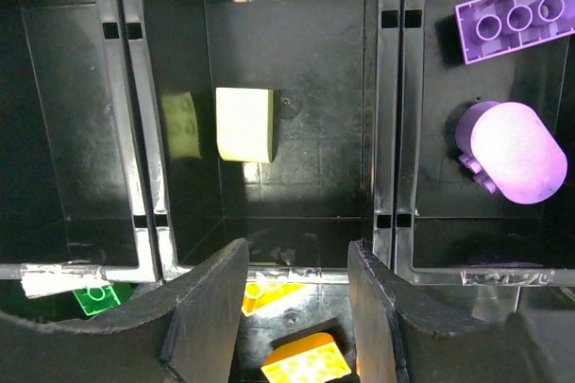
### Nudge the green brick at (95,300) a little rightward in the picture: are the purple lego at (533,12) and the green brick at (95,300) then closer together or further apart?
closer together

### From the camera's view, which of right or left makes the statement 'the purple lego at (533,12) lies to the ___ of the green brick at (95,300)' true?
right

